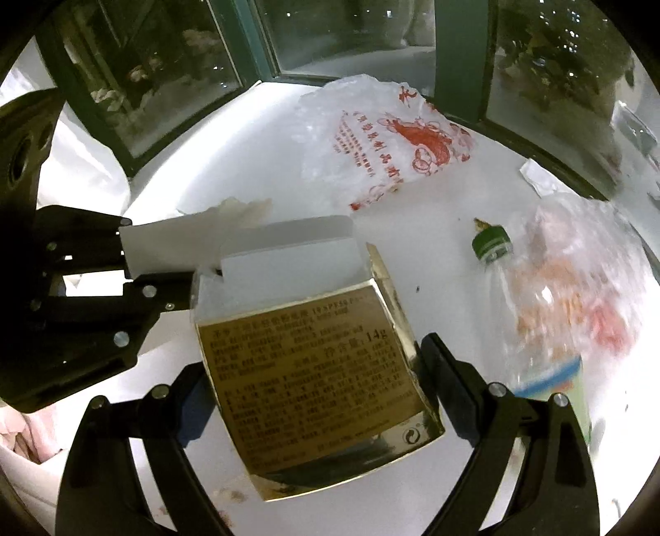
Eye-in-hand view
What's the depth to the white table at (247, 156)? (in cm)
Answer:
32.5cm
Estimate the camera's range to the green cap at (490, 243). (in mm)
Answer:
171mm
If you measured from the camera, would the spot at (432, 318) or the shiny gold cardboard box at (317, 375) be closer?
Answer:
The shiny gold cardboard box at (317, 375)
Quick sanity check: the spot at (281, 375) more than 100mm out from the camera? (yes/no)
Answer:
No
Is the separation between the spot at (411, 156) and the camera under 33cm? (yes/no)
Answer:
Yes
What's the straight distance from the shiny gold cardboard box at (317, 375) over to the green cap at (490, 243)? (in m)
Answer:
0.169m
